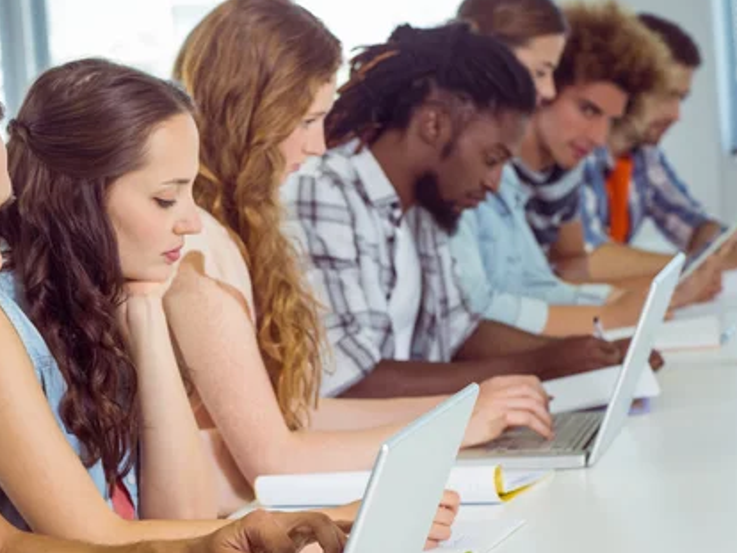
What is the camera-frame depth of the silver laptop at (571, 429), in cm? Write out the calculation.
Edges: (459, 461), (684, 255)
Actual size parallel to the image plane ≈ 41.0 cm
Size in the image = √((684 − 459)² + (461 − 255)²) = 305 px
Focal length ≈ 1460 px
Depth = focal length × actual size / size in the image = 1460 × 41.0 / 305 = 196.3 cm
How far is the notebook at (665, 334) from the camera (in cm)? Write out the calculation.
Edges: (608, 340), (722, 326)
Actual size parallel to the image plane ≈ 23.8 cm
Size in the image = √((722 − 608)² + (340 − 326)²) = 115 px
Depth = focal length × actual size / size in the image = 1460 × 23.8 / 115 = 302.2 cm
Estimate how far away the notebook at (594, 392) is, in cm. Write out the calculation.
Edges: (549, 397), (656, 378)
Actual size parallel to the image plane ≈ 17.1 cm
Size in the image = √((656 − 549)² + (397 − 378)²) = 109 px
Depth = focal length × actual size / size in the image = 1460 × 17.1 / 109 = 229.0 cm
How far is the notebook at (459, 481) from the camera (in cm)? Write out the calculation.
Edges: (254, 488), (540, 481)
Actual size parallel to the image plane ≈ 32.6 cm
Size in the image = √((540 − 254)² + (488 − 481)²) = 286 px
Depth = focal length × actual size / size in the image = 1460 × 32.6 / 286 = 166.4 cm
